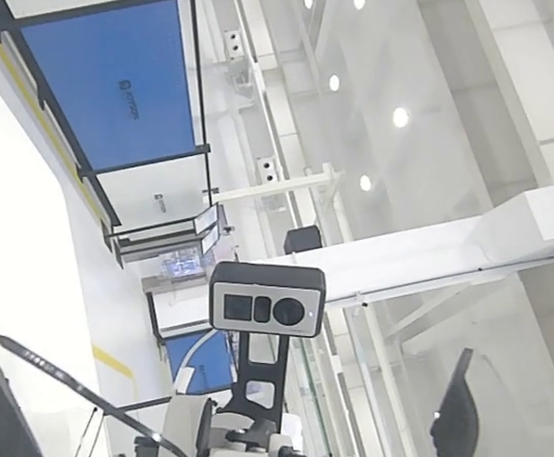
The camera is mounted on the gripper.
Q1. hey which is further back, point [330, 0] or point [519, 324]
(A) point [519, 324] (B) point [330, 0]
A1. (B)

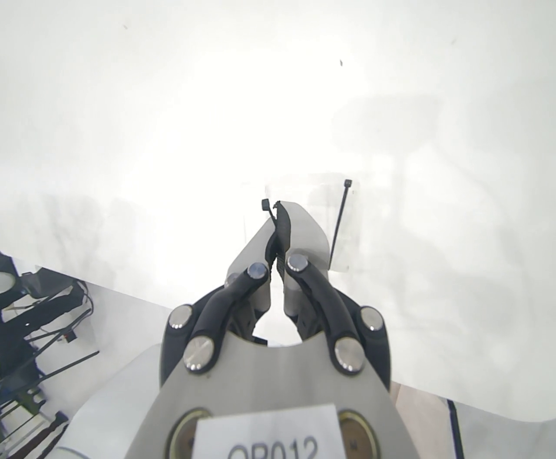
Q2. hey which is further back, point [248, 18] or point [139, 124]
(A) point [248, 18] (B) point [139, 124]
A2. (B)

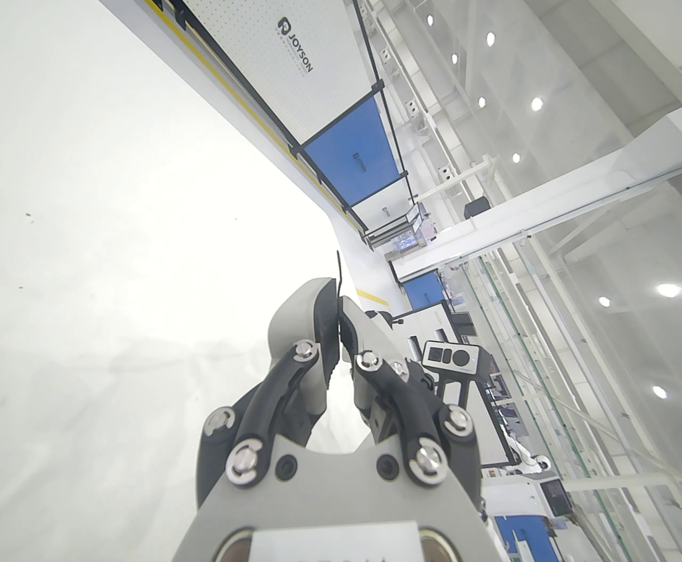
Q3. hey which is further back, point [517, 98] or point [329, 461]
(A) point [329, 461] (B) point [517, 98]
A3. (B)

